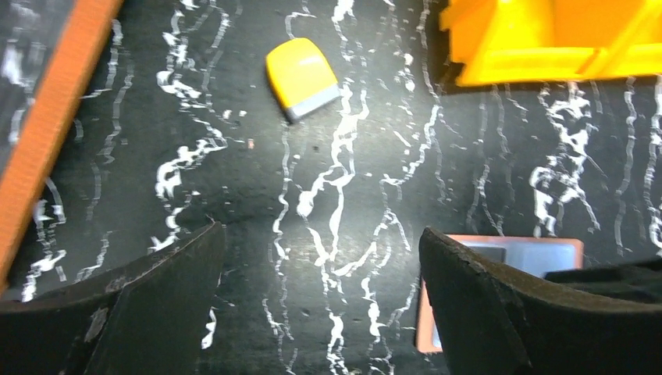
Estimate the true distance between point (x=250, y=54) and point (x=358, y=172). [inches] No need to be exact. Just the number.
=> 5
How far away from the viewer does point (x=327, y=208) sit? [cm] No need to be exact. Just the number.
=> 28
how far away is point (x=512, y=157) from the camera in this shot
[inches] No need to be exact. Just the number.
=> 12
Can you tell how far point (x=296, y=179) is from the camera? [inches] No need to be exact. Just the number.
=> 11
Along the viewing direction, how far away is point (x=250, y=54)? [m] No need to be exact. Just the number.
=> 0.26
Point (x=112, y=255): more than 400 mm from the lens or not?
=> No.
